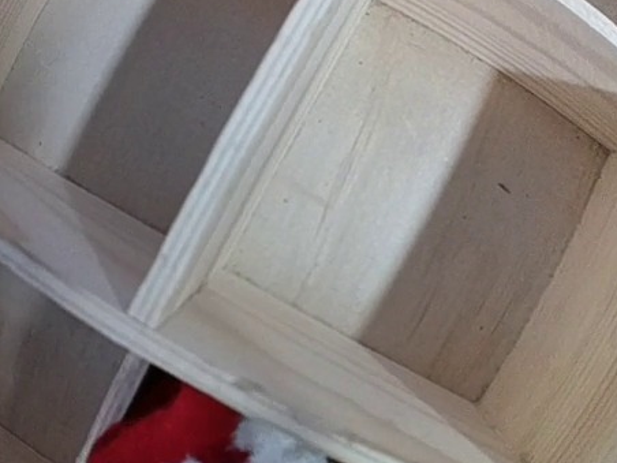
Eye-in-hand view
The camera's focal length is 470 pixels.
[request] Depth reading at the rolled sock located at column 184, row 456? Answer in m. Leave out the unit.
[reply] 0.056
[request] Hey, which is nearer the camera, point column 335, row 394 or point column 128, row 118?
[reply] point column 335, row 394
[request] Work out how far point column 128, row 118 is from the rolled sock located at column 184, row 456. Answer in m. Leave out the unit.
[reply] 0.077
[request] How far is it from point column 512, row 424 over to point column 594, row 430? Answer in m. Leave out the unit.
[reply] 0.025
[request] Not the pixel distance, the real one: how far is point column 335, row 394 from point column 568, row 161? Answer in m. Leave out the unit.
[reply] 0.082
